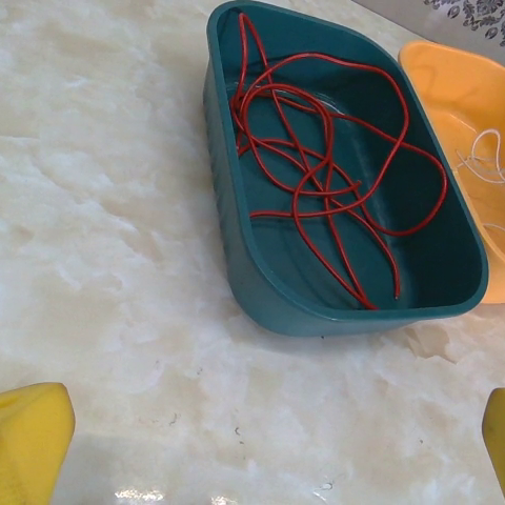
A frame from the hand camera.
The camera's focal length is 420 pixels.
the teal tray at 262,305 less than 20 cm from the end effector fingertips
yes

